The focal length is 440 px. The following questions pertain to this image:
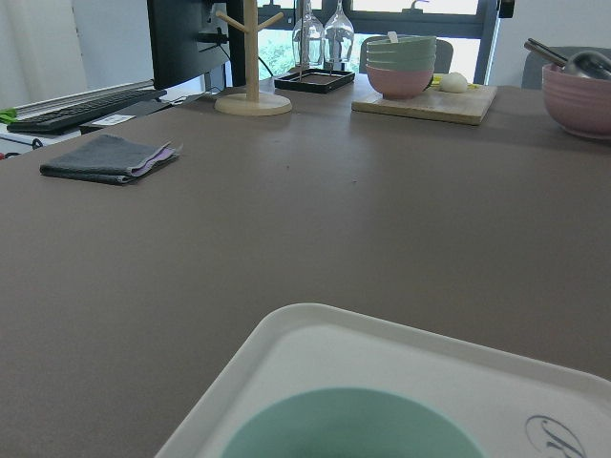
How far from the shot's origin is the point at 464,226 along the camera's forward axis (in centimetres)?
43.1

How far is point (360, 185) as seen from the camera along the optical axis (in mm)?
521

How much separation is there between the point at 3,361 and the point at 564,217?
1.621 feet

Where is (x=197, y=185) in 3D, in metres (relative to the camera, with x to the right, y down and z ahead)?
(-0.126, -0.053, 0.512)

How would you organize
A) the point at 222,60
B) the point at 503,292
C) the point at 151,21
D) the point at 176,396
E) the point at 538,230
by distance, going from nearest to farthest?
the point at 176,396 → the point at 503,292 → the point at 538,230 → the point at 151,21 → the point at 222,60

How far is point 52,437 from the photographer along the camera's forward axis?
0.22m

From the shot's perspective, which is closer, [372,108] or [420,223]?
[420,223]

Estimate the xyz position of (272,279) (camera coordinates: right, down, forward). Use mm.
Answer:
(-26, 37, 346)

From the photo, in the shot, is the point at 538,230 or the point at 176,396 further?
the point at 538,230

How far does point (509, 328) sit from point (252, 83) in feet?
2.27

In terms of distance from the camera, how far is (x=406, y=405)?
21.8cm

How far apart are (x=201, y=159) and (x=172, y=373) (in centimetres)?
38.0

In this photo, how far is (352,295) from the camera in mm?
329

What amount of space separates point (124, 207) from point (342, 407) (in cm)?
33.1

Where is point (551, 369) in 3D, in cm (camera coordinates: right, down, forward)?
(13.8, 7.8, 24.8)

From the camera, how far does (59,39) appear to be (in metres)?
2.09

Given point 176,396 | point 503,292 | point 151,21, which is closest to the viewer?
point 176,396

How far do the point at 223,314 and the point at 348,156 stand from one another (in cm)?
36.4

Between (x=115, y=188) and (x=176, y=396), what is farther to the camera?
(x=115, y=188)

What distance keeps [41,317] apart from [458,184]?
440 millimetres

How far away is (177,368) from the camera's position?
0.858 ft

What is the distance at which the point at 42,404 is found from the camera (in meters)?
0.24

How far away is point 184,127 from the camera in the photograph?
0.73 metres
